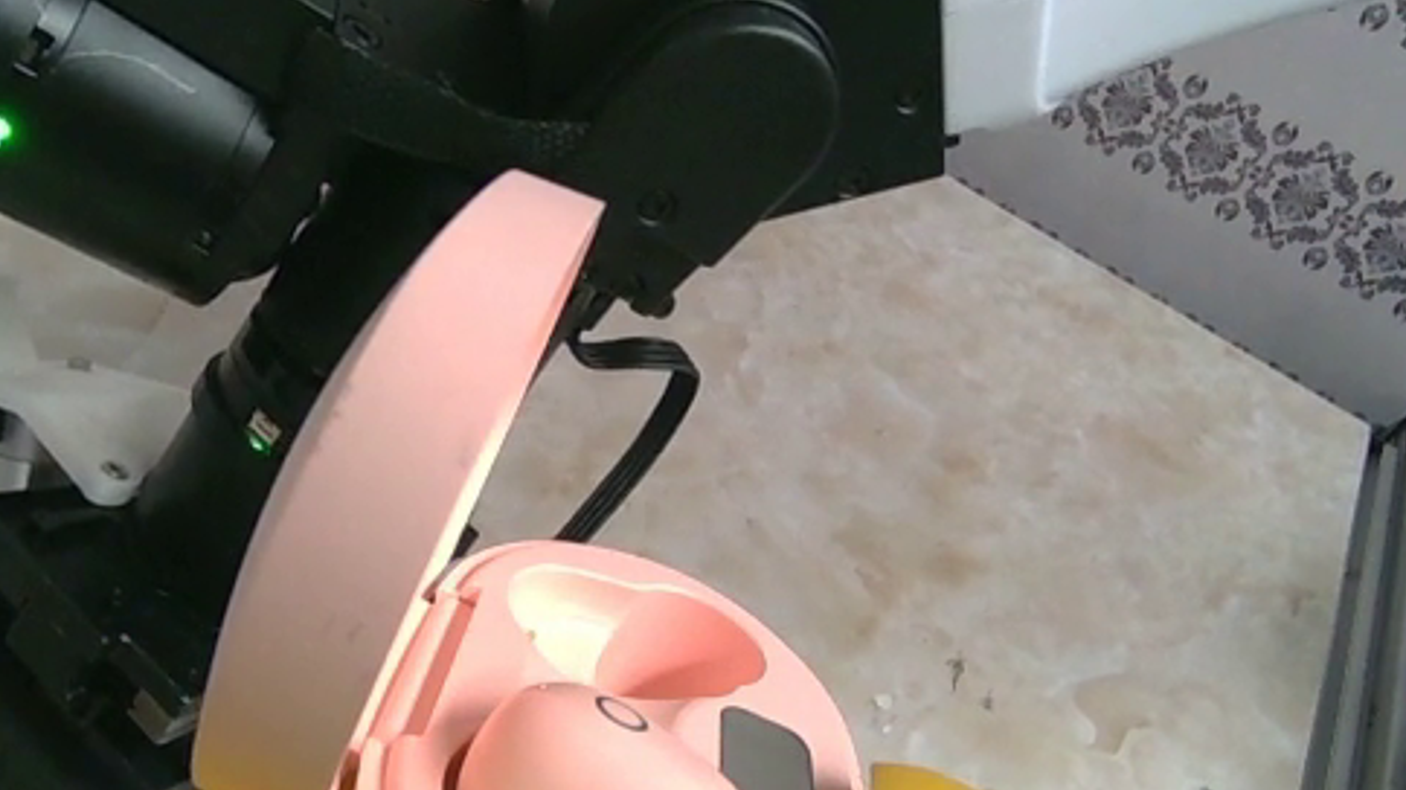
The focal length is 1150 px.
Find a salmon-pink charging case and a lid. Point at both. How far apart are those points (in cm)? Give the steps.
Salmon-pink charging case: at (370, 652), depth ≈ 6.7 cm
Lid: at (390, 463), depth ≈ 6.8 cm
Offset in the image plane ≈ 1.1 cm
Depth offset = 6.8 - 6.7 = 0.1 cm
Distance = √(offset in the image plane² + depth offset²) = √(1.1² + 0.1²) = 1.1 cm
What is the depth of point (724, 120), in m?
0.170
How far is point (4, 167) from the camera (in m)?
0.180
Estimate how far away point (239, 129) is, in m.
0.187
